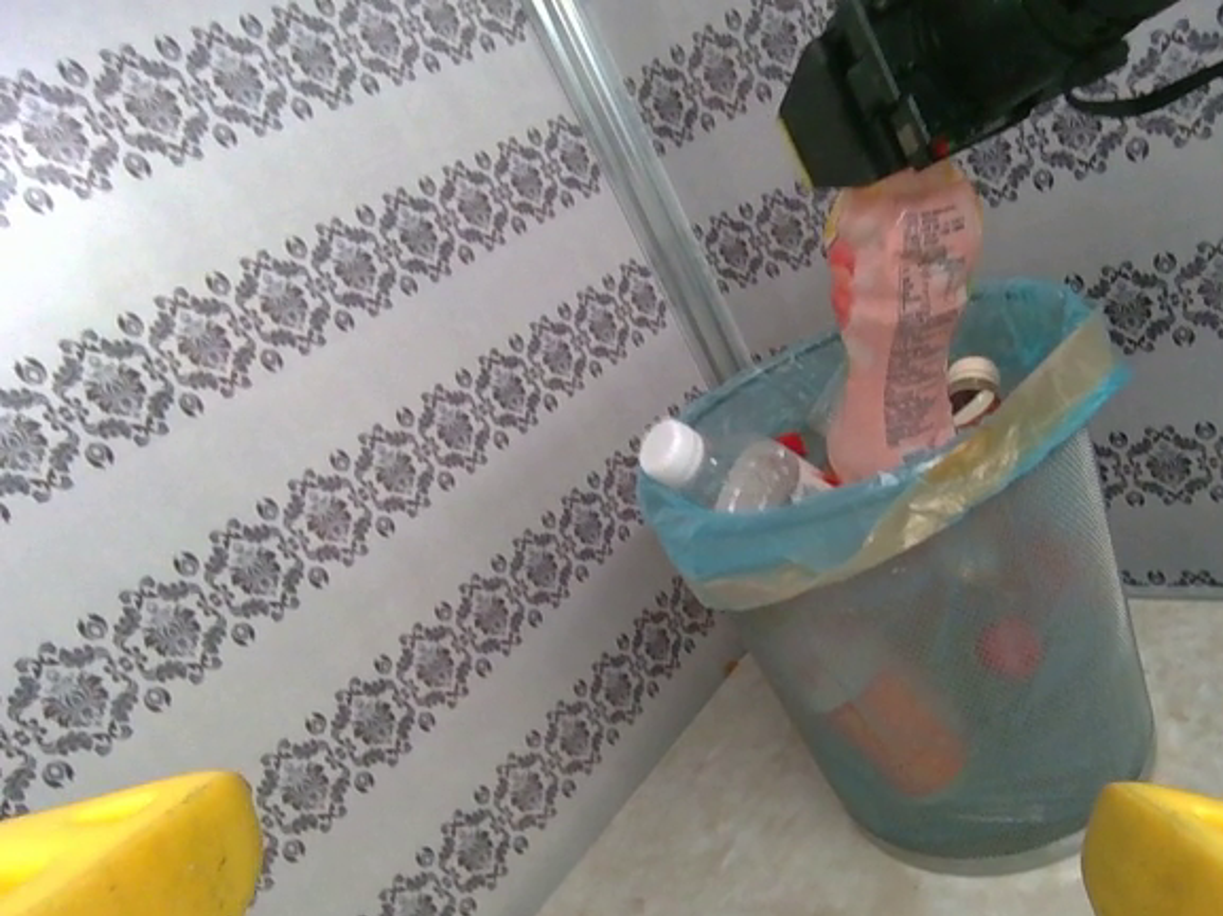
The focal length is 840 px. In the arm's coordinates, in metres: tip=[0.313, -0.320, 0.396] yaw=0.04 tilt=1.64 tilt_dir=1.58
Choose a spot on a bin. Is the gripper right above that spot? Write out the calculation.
Bin: pixel (956, 700)
Going straight down, the gripper lands: below the image
Offset right in the image: about 0.058 m
Offset up in the image: about 0.298 m
Image right, in the arm's axes = (cos(yaw), sin(yaw)) = (cos(0.04), sin(0.04)) = (0.999, 0.040)
Image up, in the arm's axes = (-sin(yaw), cos(yaw)) = (-0.040, 0.999)
Move = offset right * image right + offset up * image up = 0.058 * (0.999, 0.040) + 0.298 * (-0.040, 0.999) = (0.046, 0.300) m
Target = tip + move = (0.313, -0.320) + (0.046, 0.300) = (0.359, -0.020) m
Distance to move = sqrt(0.046^2 + 0.300^2) = 0.304 m
Lined up (within 0.02 m)? 0.304 >= 0.02, so no
